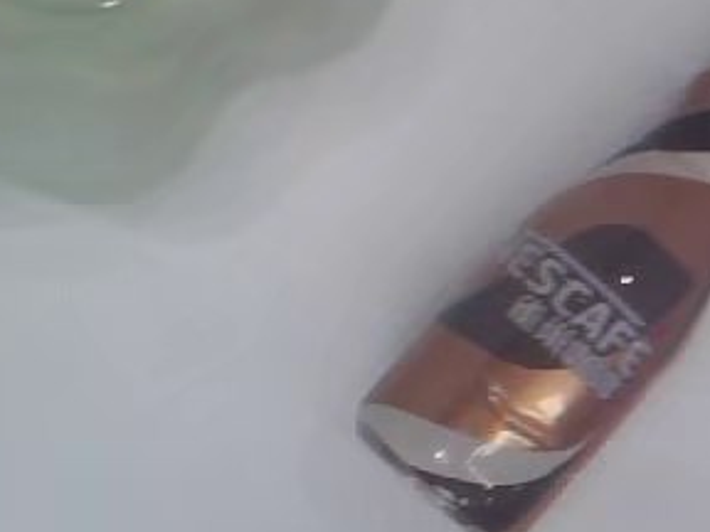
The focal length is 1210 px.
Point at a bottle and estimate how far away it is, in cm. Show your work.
Location: (533, 365)
Opposite edges: (561, 194), (698, 315)
Size in pixels = √((698 − 561)² + (315 − 194)²) = 183 px
Actual size ≈ 4.7 cm
Depth = focal length × actual size ÷ size in pixels = 1210 × 4.7 ÷ 183 = 31.1 cm
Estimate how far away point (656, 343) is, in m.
0.309
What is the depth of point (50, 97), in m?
0.360
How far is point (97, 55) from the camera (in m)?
0.360
